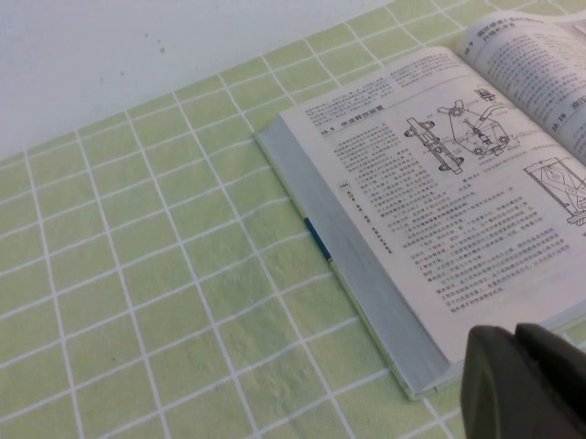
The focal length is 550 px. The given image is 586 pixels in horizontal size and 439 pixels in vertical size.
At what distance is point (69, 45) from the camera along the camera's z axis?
44.9 cm

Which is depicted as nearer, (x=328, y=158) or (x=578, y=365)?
(x=578, y=365)

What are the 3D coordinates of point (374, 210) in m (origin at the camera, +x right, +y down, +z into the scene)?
(0.061, -0.012, 0.397)

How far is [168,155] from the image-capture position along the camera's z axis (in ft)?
1.558

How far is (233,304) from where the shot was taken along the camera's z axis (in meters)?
0.375

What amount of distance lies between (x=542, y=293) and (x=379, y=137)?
17.4 cm

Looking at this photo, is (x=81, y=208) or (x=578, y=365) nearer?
(x=578, y=365)

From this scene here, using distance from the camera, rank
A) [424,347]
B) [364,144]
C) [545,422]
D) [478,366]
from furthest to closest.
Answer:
1. [364,144]
2. [424,347]
3. [478,366]
4. [545,422]

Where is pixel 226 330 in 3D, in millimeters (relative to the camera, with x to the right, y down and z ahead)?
(-41, 68, 363)

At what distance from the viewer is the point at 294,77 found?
0.523 meters

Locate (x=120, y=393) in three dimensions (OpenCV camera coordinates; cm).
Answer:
(-10.4, 10.3, 34.4)

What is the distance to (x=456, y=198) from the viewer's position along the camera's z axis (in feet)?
1.294

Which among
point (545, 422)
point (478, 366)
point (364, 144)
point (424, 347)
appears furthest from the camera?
point (364, 144)

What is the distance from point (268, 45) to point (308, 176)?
0.600 ft

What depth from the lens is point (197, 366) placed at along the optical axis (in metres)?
0.350

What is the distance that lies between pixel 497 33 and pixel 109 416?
1.425ft

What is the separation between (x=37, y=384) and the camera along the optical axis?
1.160ft

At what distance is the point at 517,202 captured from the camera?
1.266 feet

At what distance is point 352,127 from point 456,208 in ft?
0.389

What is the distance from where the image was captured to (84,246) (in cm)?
42.1

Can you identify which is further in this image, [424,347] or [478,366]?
[424,347]

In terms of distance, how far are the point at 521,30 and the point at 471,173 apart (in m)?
0.166

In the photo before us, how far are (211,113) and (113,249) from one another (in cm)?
16.0
